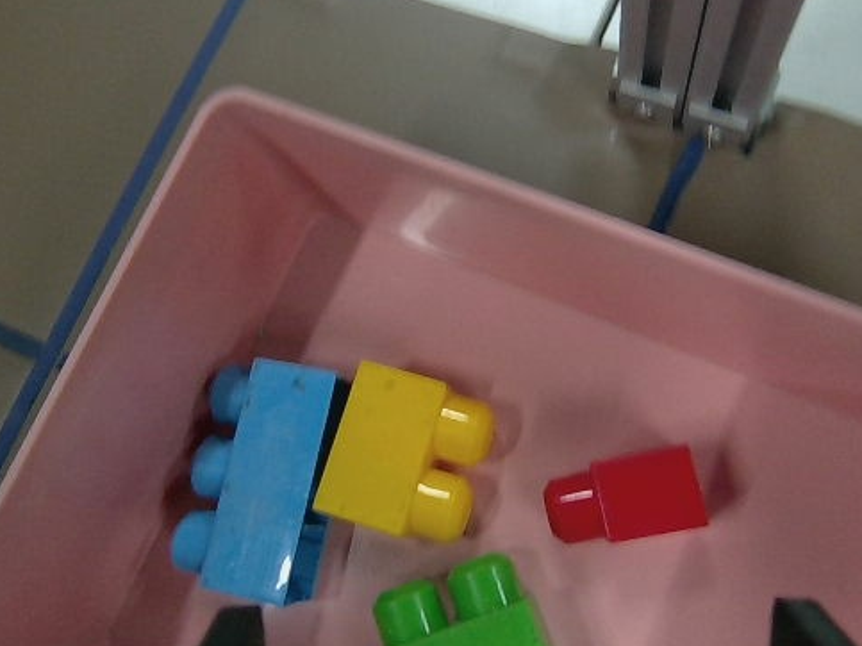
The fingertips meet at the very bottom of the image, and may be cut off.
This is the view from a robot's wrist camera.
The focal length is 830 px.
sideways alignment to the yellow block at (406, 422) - 3 centimeters left.
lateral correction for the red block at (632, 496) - Right.
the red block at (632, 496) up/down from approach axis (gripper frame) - 3 centimeters down.
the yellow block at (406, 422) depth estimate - 34 centimeters.
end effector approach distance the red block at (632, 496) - 17 centimeters.
